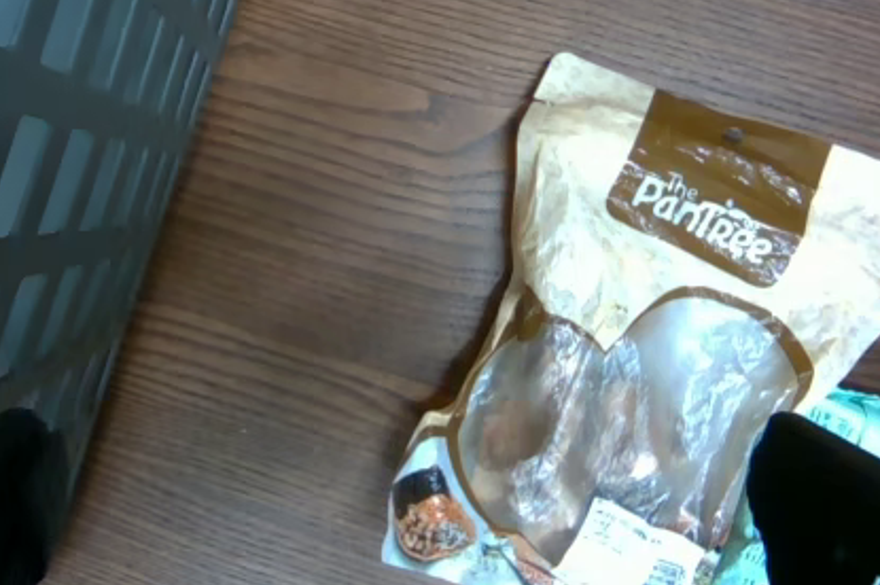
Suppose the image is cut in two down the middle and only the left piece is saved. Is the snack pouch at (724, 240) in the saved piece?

no

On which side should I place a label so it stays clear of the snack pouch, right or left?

left

